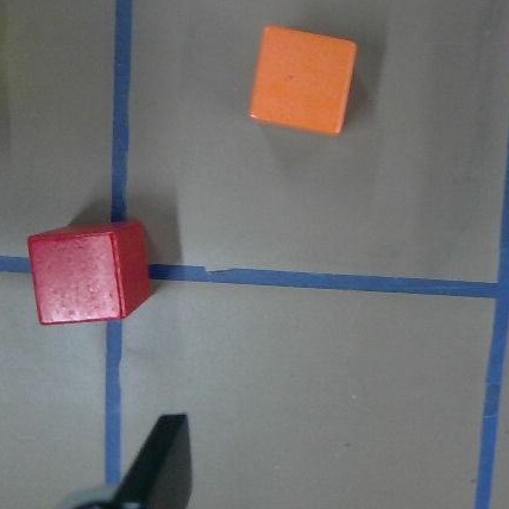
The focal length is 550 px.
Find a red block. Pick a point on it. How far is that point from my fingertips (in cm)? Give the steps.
Where the fingertips would meet: pixel (353, 422), depth ≈ 16.0 cm
Red block: pixel (89, 268), depth ≈ 29.9 cm
Ahead = object depth - fingertip depth = 29.9 - 16.0 = 13.9 cm
Right of the fingertips ≈ -13.2 cm
Down from the fingertips ≈ -3.4 cm
Total distance = √(ahead² + right² + down²) = √(13.9² + (-13.2)² + (-3.4)²) = 19.5 cm
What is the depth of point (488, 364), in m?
0.36
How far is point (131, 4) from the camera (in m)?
0.33
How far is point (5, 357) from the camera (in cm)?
35.5
